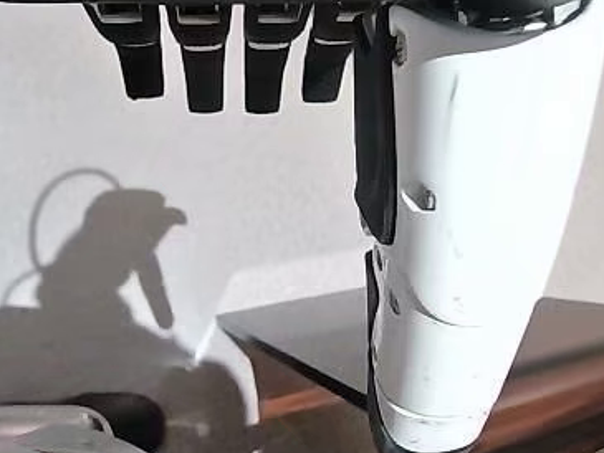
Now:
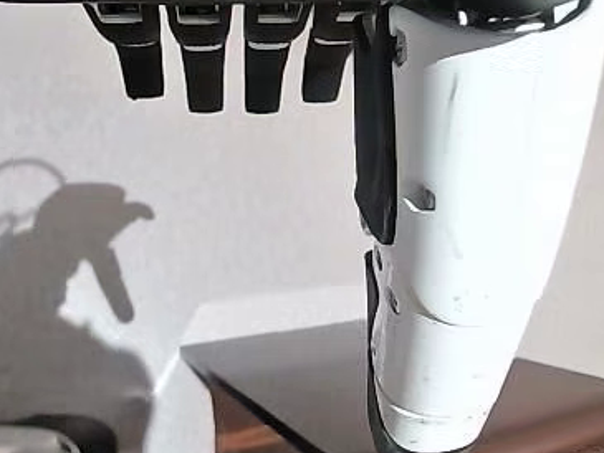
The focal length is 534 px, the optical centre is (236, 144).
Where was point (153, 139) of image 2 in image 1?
[175, 116]
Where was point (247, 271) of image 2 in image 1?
[279, 240]
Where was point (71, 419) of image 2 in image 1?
[114, 394]
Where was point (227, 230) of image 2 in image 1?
[256, 200]
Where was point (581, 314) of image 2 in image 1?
out of view
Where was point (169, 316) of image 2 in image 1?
[203, 287]
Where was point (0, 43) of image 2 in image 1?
[19, 33]
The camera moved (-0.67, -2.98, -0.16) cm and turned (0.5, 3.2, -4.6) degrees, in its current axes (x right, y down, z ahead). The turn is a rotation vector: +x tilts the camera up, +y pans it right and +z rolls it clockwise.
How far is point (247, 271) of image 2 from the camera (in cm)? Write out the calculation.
In image 1: (279, 240)
Lens distortion: small
With the camera's turn undone = (279, 240) rotated by (-0.5, -3.2, 4.6) degrees = (241, 247)
Disparity in y = 247 - 271 = -24 px
Pixels from centre = 247 - 144 = 103 px
Depth = (focal length · move down - pixels from centre · move ahead) / disparity = (534 · (-2.98) - 103 · (-0.16)) / (-24) = (-1591.32 - (-16.48)) / (-24) = -1574.84 / (-24) = 65.6 cm
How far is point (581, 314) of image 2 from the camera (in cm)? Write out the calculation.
In image 1: out of view, so can't triangulate
Depth ≈ 77.3 cm
